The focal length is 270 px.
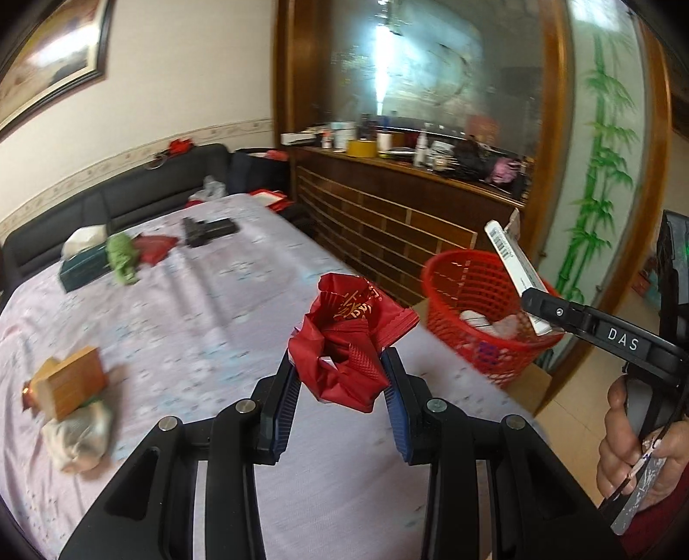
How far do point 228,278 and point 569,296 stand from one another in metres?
0.808

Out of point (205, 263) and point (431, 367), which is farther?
point (205, 263)

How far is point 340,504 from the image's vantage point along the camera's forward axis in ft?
0.470

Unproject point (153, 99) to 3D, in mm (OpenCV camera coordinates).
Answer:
(-1175, -1127, 1038)

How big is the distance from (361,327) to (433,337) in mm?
194

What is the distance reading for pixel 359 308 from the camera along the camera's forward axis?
0.132m

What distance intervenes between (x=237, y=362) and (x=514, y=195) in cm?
61.0

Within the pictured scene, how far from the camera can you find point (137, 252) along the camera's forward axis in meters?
0.407

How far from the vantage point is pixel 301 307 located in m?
0.327

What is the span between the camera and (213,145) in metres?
1.350

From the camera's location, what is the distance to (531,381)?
36.9cm

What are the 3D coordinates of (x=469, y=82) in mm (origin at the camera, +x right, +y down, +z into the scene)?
(363, -576, 551)

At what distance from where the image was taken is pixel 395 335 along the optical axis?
0.416ft

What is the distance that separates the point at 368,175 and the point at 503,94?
1.623 feet

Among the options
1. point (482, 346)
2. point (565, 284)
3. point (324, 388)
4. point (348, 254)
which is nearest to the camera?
point (324, 388)

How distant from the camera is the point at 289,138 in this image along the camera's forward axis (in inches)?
45.55

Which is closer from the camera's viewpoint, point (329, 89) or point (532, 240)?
point (532, 240)

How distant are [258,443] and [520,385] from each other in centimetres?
47.1

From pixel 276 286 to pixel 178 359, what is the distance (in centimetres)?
16.9

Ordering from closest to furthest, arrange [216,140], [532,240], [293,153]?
[532,240]
[293,153]
[216,140]

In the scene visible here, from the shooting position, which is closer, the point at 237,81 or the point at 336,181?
the point at 336,181

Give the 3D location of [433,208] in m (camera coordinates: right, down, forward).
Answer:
(0.237, -0.192, 0.663)

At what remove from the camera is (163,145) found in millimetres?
1233
